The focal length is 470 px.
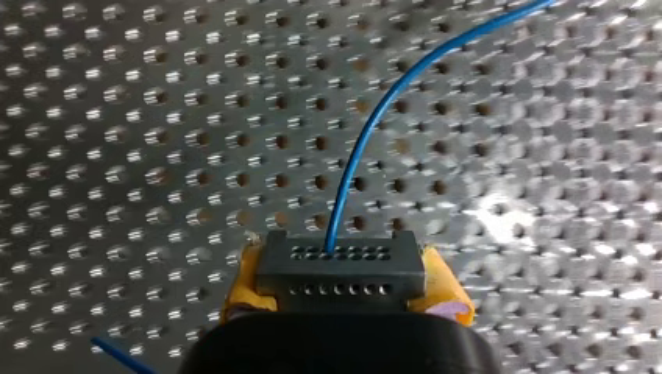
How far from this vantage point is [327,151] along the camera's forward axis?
0.23 meters

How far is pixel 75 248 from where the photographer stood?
239mm

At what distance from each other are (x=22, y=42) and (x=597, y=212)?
298mm

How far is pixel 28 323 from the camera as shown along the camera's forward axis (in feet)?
0.79

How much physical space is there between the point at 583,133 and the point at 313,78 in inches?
5.35

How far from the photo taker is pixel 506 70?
0.23 metres

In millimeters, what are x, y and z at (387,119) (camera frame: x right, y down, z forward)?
(27, -40, 234)

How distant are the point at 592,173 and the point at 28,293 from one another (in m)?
0.29

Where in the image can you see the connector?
(341, 265)

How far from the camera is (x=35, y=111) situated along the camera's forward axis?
0.23 m

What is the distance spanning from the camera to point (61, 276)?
240 mm

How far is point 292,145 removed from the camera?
23.5 centimetres

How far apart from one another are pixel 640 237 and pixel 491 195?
7.7cm

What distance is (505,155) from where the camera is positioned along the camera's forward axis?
234 mm

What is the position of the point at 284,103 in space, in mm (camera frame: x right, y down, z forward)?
(-24, -48, 234)

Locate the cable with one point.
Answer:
(364, 141)
